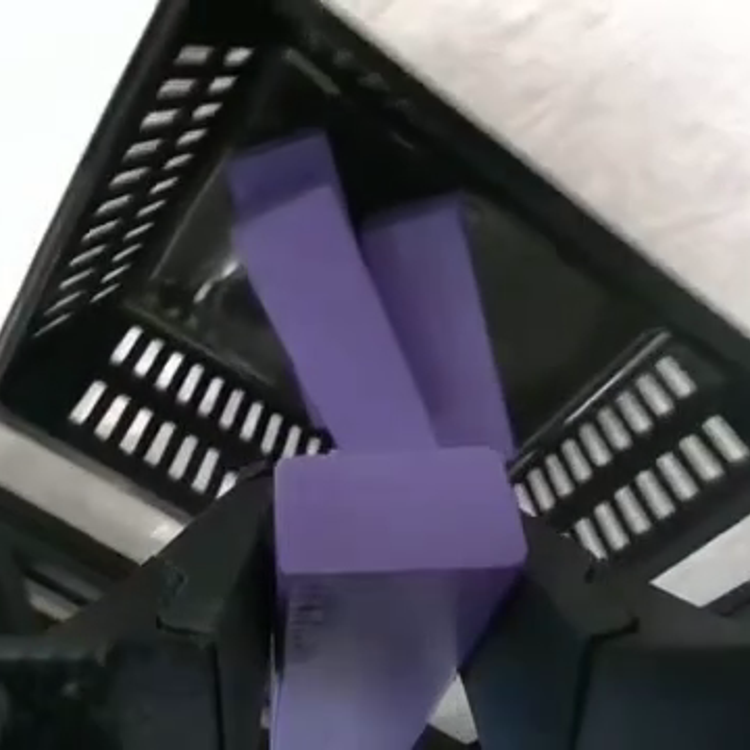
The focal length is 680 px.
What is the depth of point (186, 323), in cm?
20.2
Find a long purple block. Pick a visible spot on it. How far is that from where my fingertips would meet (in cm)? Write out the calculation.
Where the fingertips would meet: pixel (358, 499), depth ≈ 11.0 cm
Long purple block: pixel (398, 521), depth ≈ 7.4 cm
Forward = object depth − fingertip depth = 7.4 − 11.0 = -3.6 cm
Right of the fingertips ≈ 0.1 cm
Down from the fingertips ≈ -0.4 cm
Distance = √(forward² + right² + down²) = √((-3.6)² + 0.1² + (-0.4)²) = 3.6 cm
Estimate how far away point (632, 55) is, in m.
0.155
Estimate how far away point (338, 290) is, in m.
0.155
